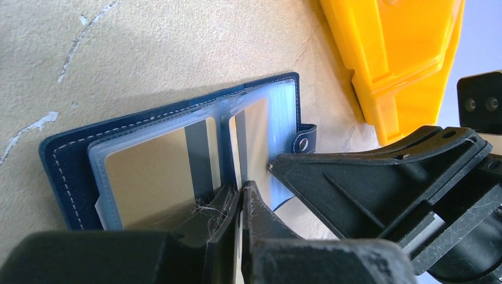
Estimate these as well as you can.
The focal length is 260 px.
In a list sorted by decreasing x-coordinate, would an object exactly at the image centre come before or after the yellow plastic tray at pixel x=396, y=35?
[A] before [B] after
[B] after
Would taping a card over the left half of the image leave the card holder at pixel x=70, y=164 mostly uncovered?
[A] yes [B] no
[B] no
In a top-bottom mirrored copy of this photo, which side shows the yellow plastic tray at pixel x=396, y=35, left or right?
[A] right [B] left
[A] right
